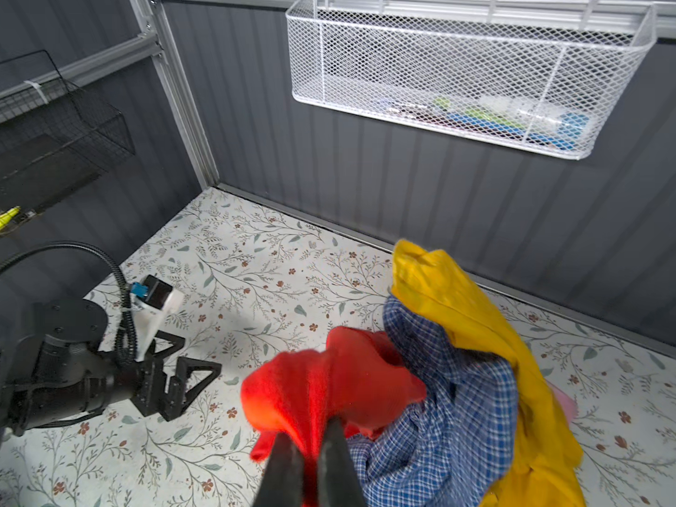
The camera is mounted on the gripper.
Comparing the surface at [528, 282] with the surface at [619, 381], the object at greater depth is the surface at [528, 282].
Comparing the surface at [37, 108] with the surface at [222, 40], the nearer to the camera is the surface at [37, 108].
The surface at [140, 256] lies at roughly 74.5 cm from the camera.
